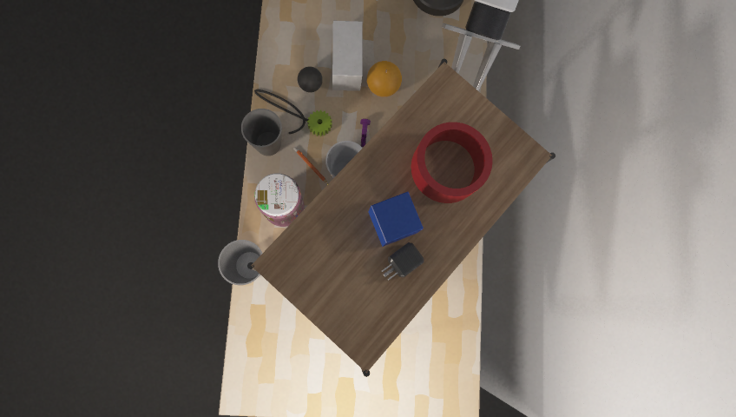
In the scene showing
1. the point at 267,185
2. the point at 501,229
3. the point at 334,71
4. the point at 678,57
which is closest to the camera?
the point at 678,57

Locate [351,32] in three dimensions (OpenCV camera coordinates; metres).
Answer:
(-0.035, -0.384, 1.104)

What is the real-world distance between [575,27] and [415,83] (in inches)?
14.84

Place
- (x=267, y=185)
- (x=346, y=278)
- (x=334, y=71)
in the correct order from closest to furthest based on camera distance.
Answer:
(x=346, y=278) → (x=267, y=185) → (x=334, y=71)

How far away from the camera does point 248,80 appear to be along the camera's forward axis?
6.284 feet

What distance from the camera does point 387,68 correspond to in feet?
3.630

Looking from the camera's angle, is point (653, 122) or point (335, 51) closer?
point (653, 122)

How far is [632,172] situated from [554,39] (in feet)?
1.700

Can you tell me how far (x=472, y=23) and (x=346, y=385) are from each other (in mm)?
744

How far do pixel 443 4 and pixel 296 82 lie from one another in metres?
0.389

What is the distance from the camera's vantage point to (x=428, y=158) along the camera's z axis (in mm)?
675

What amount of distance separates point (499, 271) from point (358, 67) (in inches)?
31.08

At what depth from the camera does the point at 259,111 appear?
1.038m

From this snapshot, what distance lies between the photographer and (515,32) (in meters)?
1.553

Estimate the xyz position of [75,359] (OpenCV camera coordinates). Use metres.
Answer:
(-0.989, 0.510, 1.710)

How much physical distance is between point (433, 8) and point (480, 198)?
2.246ft

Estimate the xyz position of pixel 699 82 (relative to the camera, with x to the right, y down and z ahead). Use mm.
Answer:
(474, -180, 723)

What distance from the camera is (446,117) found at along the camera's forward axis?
686 millimetres

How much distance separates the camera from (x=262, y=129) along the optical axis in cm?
111.8

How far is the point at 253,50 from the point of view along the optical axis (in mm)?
1936

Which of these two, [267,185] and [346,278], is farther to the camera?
[267,185]

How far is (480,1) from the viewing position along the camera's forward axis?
28.54 inches

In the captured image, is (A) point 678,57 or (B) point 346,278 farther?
(A) point 678,57
